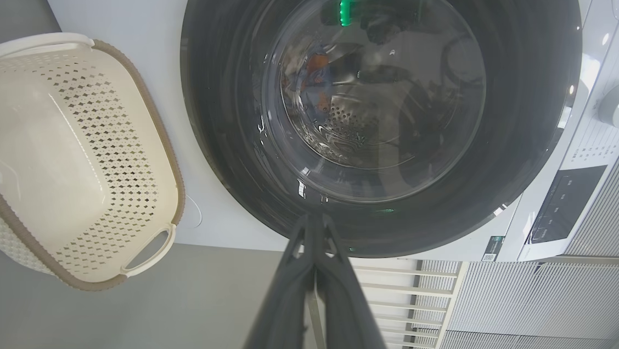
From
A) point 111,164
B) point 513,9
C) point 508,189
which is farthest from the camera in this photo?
point 111,164

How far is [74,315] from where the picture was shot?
1.365 feet

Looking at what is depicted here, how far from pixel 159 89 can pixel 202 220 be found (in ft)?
0.84

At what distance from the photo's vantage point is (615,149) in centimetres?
32.4

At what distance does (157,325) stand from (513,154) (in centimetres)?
72.2

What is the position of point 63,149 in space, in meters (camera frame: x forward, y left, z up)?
(0.415, 0.381, 0.039)

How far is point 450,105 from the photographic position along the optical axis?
1.079 ft

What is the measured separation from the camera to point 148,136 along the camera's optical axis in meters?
0.43

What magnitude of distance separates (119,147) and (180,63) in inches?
8.23

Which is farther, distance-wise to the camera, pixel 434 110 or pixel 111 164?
pixel 111 164

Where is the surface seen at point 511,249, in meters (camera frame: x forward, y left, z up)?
(0.436, -0.346, -0.129)

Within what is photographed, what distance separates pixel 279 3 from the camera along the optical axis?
29.5cm

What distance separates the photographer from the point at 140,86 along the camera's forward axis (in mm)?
385

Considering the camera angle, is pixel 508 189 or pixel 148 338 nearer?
pixel 508 189

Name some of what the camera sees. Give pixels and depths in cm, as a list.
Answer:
- dark control panel (566, 201): 37.3 cm

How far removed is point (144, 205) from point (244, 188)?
8.00 inches

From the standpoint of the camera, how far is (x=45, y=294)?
377 mm

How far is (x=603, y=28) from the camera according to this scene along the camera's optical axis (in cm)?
25.4
